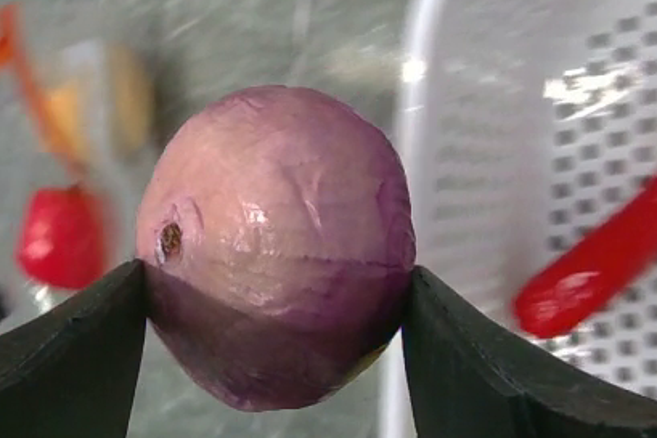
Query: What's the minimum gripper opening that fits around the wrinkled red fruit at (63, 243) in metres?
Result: approx. 0.057 meters
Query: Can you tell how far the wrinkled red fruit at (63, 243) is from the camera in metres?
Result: approx. 0.414 meters
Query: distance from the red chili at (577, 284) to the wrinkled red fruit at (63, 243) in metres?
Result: approx. 0.311 meters
